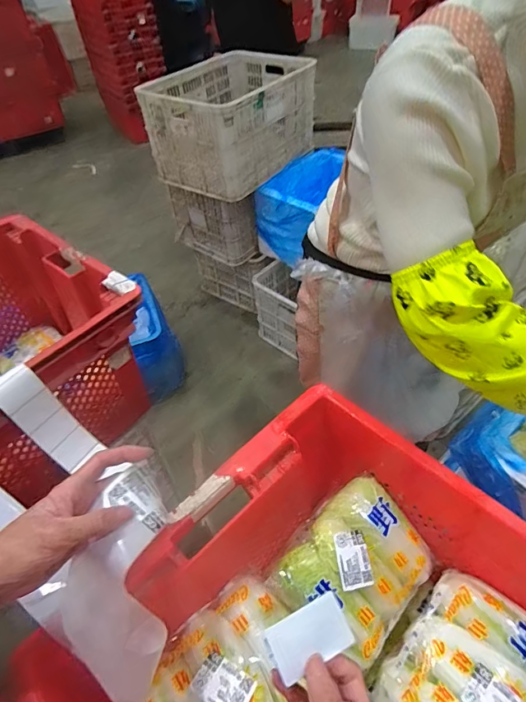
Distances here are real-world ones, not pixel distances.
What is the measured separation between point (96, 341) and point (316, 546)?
0.466 metres

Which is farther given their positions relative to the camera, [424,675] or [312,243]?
[312,243]

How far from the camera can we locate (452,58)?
0.372 metres

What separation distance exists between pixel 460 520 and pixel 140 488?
1.187 feet

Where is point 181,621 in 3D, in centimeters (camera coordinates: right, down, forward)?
(-9.2, 30.8, 45.9)

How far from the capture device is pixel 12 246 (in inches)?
34.56

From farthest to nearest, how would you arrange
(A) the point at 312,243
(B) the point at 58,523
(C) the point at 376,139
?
(A) the point at 312,243 → (C) the point at 376,139 → (B) the point at 58,523

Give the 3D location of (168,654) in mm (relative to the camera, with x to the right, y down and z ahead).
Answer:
(-101, 326, 434)

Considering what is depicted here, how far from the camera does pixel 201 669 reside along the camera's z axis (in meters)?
0.416

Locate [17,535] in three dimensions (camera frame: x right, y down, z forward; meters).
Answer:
(-0.181, 0.136, 0.304)

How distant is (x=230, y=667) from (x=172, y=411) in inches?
49.33

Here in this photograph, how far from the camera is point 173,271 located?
2356 millimetres

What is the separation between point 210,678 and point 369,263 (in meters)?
0.562

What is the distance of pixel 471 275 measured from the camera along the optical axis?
1.324 ft

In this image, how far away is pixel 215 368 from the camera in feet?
5.552

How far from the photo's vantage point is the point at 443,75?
0.370 m

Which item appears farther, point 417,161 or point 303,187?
point 303,187

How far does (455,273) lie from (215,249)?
1478mm

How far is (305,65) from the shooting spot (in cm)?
149.9

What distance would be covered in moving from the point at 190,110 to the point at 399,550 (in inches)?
54.31

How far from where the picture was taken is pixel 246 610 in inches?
17.93

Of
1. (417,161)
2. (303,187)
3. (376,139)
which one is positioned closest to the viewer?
(417,161)

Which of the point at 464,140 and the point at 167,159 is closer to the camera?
the point at 464,140
